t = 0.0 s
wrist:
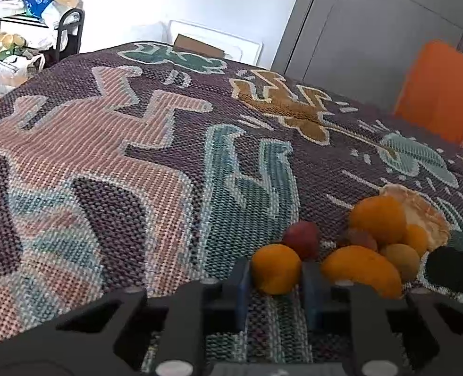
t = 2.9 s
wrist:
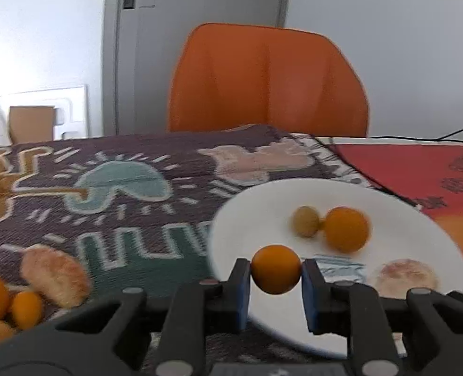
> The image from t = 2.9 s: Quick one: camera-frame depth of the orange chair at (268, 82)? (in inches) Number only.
31.2
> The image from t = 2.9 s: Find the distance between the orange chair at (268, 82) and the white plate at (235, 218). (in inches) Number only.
23.0
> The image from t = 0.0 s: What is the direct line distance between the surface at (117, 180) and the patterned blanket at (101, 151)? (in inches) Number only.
1.2
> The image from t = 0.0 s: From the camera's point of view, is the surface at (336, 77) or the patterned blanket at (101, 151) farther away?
surface at (336, 77)
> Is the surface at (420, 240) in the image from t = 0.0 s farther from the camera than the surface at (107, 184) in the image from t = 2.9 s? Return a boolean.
False
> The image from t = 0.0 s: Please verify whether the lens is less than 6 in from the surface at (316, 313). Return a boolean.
True
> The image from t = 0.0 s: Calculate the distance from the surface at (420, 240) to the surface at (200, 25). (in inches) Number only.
62.1
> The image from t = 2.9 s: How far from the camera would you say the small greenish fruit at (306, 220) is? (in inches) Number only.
11.9
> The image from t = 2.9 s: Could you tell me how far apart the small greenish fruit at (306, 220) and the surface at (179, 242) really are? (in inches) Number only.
4.4
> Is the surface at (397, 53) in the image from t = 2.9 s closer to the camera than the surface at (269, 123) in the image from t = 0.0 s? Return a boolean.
False
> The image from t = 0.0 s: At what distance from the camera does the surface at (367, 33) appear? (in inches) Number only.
57.7
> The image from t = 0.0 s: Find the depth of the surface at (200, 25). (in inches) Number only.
60.5
